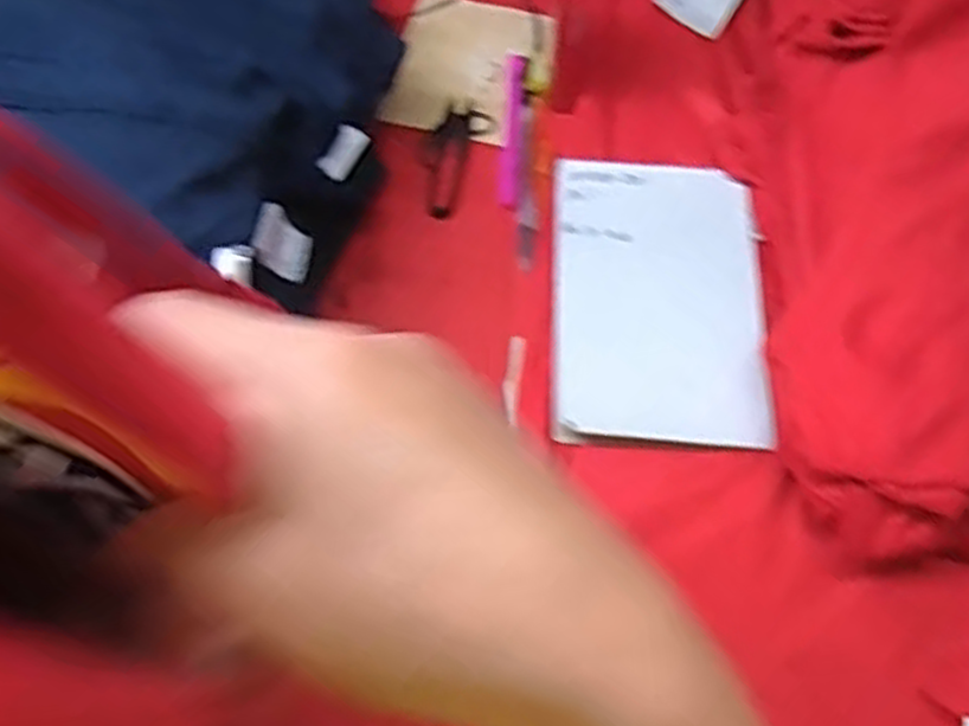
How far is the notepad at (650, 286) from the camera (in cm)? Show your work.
Edges: (663, 165), (663, 444)
True size parallel to the image plane: about 17.1 cm
Apparent size = 444 - 165 = 279 px
Focal length: about 920 px
Depth = focal length * true size / apparent size = 920 * 17.1 / 279 = 56.4 cm
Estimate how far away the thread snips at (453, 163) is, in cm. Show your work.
Edges: (468, 107), (431, 217)
True size parallel to the image plane: about 7.8 cm
Apparent size = sqrt((468 - 431)^2 + (217 - 107)^2) = 116 px
Depth = focal length * true size / apparent size = 920 * 7.8 / 116 = 61.9 cm
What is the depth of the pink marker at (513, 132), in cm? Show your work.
Edges: (519, 53), (510, 209)
True size parallel to the image plane: about 10.5 cm
Apparent size = sqrt((519 - 510)^2 + (209 - 53)^2) = 156 px
Depth = focal length * true size / apparent size = 920 * 10.5 / 156 = 61.9 cm
